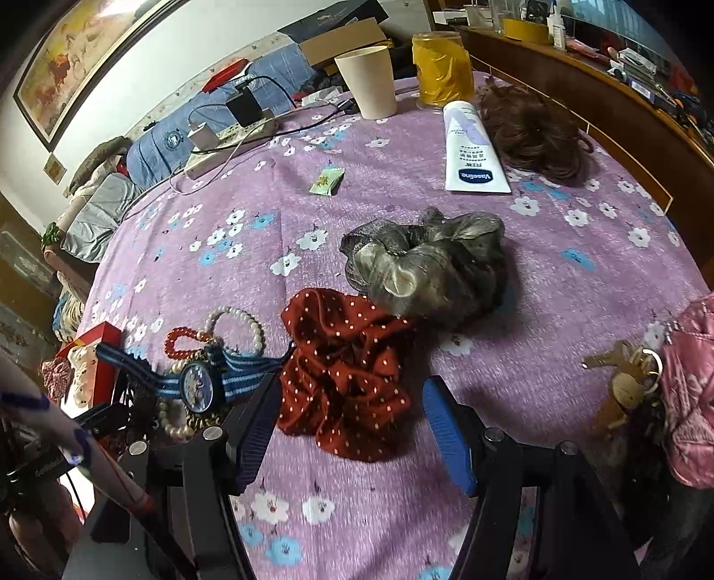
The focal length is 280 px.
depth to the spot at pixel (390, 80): 0.265 meters.
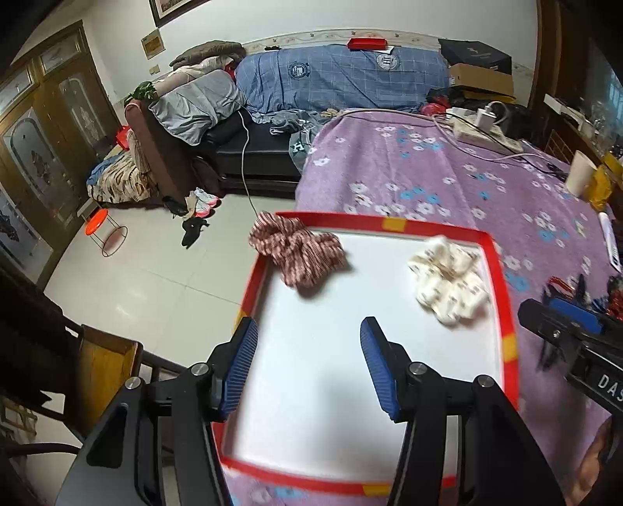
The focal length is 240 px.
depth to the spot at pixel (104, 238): 1.629 meters.
